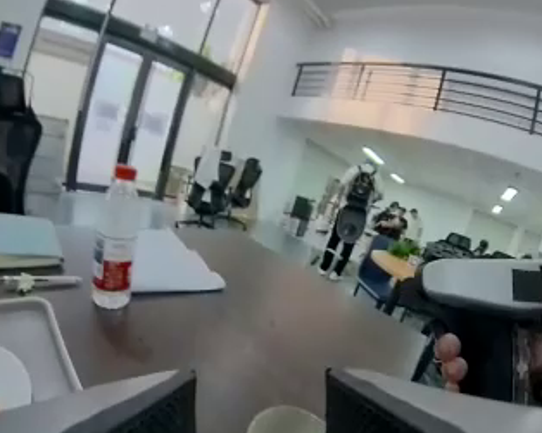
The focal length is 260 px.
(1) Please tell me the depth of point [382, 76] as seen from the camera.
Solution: ~420.7 centimetres
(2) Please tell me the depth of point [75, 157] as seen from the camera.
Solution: ~321.0 centimetres
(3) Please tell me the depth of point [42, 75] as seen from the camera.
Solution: ~254.8 centimetres
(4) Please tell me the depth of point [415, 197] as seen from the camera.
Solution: ~504.0 centimetres
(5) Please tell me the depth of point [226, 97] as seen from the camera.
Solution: ~475.6 centimetres
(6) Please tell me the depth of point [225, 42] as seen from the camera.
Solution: ~431.0 centimetres
